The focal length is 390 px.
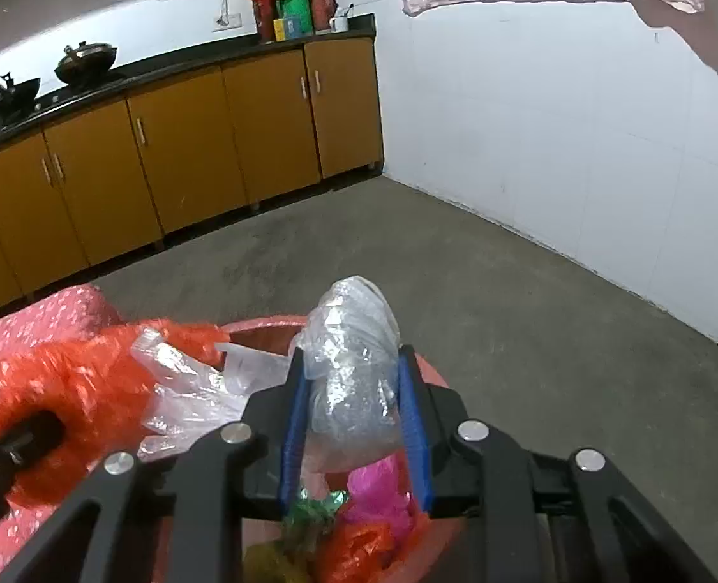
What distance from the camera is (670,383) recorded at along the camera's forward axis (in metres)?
0.743

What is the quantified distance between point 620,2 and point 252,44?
5.977 ft

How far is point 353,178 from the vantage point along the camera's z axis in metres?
2.028

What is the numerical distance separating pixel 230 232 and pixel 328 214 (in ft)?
1.463

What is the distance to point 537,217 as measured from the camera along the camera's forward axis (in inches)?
50.30

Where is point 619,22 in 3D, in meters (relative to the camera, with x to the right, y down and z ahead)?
(0.708, -0.701, 0.685)

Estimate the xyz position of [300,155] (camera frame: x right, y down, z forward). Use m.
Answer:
(-0.271, -0.626, 1.720)

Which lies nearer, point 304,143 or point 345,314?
point 345,314

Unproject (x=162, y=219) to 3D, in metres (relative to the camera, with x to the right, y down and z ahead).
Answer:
(-0.848, -0.298, 1.521)

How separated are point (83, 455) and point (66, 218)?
1.597 meters

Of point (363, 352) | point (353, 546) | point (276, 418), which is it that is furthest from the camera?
point (353, 546)

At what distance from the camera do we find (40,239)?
1.232 metres

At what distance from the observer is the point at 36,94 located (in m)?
1.158

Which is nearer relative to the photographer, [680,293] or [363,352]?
[363,352]

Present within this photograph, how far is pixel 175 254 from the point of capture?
5.108ft

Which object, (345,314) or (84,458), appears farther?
(84,458)

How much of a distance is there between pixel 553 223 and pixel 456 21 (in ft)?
2.695

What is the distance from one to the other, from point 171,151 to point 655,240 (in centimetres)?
176.9

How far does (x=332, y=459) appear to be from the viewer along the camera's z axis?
0.108m

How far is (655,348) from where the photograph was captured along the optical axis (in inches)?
33.13

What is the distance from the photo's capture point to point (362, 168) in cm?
202.9

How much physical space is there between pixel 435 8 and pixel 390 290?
110.2 centimetres

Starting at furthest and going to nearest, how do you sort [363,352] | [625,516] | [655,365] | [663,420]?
1. [655,365]
2. [663,420]
3. [363,352]
4. [625,516]
